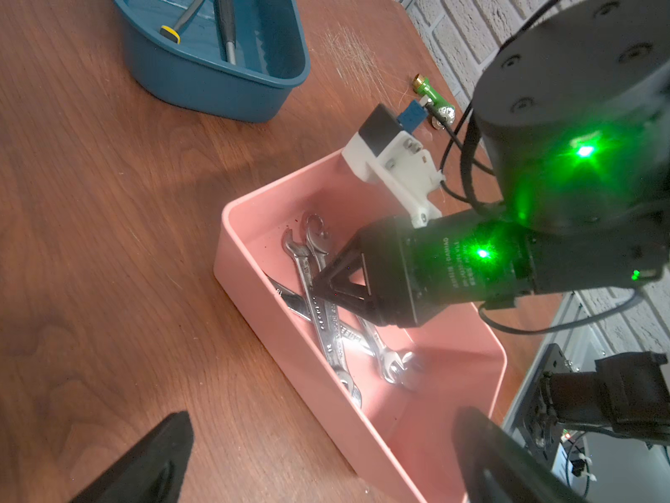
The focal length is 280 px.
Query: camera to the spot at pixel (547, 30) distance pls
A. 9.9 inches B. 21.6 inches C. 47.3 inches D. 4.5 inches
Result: D
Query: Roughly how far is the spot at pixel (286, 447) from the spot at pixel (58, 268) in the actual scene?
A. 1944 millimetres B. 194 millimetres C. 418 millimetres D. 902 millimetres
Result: B
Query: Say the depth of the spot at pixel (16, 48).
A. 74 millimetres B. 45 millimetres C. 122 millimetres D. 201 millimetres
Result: D
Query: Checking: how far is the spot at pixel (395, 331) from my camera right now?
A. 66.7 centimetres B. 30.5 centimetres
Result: B
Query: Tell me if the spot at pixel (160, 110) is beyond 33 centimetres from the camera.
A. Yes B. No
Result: B
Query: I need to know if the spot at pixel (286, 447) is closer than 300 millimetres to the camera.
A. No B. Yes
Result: B
